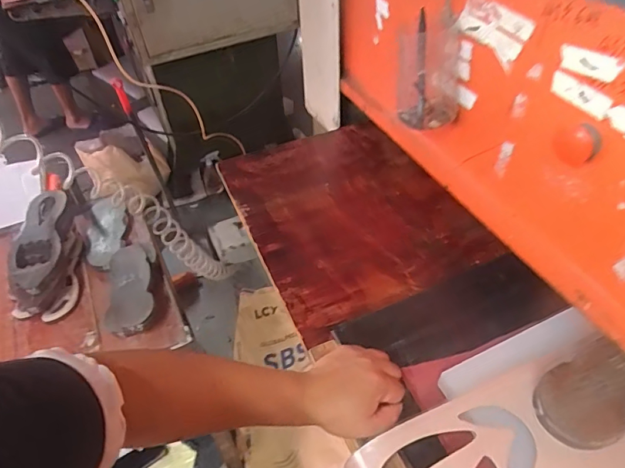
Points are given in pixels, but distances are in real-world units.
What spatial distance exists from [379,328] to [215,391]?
0.215 metres

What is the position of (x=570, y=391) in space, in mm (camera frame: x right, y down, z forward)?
(239, 146, 424)

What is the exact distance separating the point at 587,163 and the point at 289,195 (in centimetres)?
42.6

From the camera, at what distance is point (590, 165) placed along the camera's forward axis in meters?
0.428

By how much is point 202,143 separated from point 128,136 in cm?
52.0

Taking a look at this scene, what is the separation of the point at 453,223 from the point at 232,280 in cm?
139.5

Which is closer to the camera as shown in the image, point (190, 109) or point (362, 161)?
point (362, 161)

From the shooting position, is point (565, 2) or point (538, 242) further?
point (538, 242)

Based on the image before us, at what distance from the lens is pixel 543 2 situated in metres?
0.418

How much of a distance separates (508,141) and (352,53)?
14.34 inches

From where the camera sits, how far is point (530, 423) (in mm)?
429

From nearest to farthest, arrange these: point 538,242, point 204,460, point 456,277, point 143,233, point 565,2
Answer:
point 565,2, point 538,242, point 456,277, point 143,233, point 204,460

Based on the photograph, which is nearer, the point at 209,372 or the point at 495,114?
the point at 209,372

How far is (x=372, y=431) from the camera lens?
0.427m

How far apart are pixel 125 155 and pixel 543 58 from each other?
2064 mm

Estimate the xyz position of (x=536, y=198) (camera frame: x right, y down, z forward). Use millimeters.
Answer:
(243, -39, 497)

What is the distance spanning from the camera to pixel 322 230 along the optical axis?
0.679 m

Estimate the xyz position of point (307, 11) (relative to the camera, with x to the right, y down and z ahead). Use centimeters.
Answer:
(-0.9, -41.2, 84.6)

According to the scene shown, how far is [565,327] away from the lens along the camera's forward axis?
1.649 ft

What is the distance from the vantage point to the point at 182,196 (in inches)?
86.52

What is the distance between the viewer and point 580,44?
0.402 metres

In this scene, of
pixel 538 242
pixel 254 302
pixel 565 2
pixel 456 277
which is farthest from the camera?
pixel 254 302

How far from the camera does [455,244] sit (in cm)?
64.4
